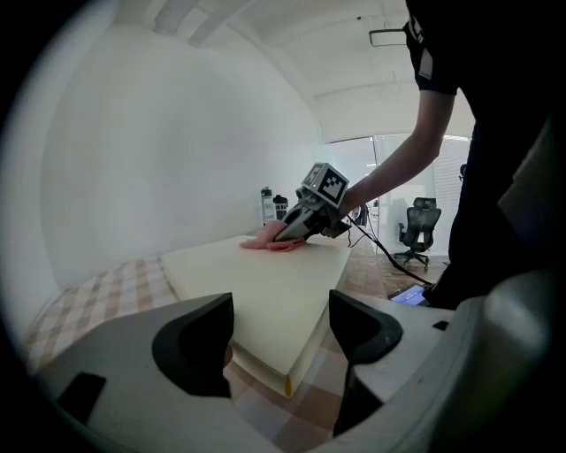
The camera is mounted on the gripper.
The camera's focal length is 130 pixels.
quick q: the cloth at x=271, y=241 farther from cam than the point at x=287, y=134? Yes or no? No.
